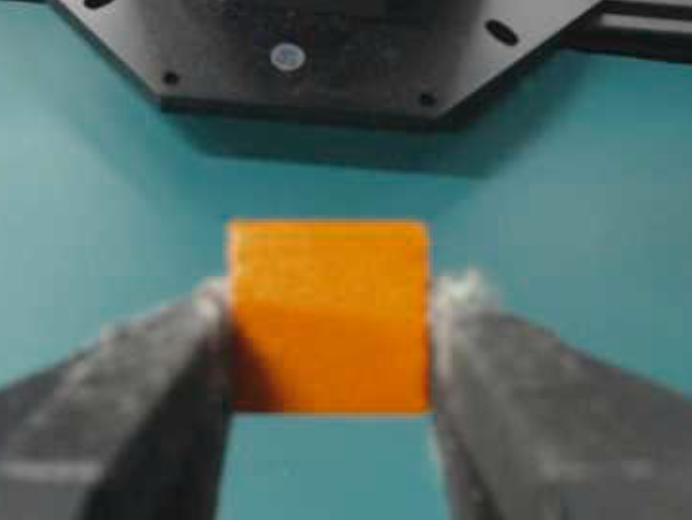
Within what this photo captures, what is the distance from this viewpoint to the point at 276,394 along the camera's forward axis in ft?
0.500

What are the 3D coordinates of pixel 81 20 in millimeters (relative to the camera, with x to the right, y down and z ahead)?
(-75, -68, 355)

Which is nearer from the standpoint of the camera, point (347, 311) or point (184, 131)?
point (347, 311)

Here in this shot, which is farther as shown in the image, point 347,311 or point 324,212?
point 324,212

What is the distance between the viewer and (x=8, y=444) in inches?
3.57

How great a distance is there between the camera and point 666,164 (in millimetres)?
380

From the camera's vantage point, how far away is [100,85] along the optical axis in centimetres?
37.3

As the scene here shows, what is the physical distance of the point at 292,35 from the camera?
358mm

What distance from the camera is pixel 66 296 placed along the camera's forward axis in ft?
1.096

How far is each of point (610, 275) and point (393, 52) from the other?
8.9cm

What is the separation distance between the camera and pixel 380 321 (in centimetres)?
15.0

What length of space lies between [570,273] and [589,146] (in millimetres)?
46

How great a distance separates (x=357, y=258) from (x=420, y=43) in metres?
0.223

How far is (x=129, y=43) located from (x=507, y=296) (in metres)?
0.128

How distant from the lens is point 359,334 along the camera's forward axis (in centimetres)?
15.1

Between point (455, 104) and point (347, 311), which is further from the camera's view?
point (455, 104)

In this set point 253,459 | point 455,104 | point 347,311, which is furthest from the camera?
point 455,104

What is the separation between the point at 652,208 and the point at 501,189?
4.6cm

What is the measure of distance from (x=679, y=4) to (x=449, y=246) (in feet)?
0.365

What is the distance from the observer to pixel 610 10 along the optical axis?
39.1 centimetres

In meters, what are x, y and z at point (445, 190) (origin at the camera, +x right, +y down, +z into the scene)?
(0.029, -0.020, 0.367)

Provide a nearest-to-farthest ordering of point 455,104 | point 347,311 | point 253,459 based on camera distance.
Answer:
point 347,311
point 253,459
point 455,104

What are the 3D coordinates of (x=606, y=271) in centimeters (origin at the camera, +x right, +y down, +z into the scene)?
(7.5, 0.3, 35.8)
